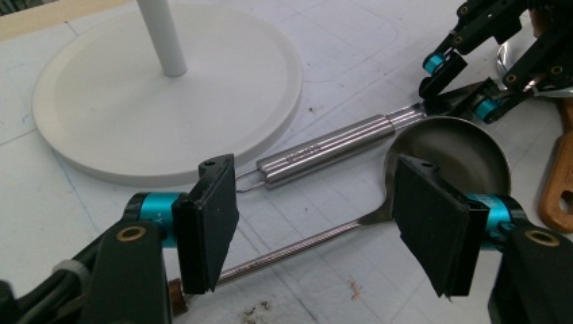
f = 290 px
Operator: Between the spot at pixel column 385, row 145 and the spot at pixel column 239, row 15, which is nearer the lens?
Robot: The closer one is the spot at pixel column 385, row 145.
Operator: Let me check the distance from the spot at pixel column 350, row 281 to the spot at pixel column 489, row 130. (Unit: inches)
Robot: I get 6.8 in.
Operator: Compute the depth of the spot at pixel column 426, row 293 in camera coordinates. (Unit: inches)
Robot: Its depth is about 6.3 in.
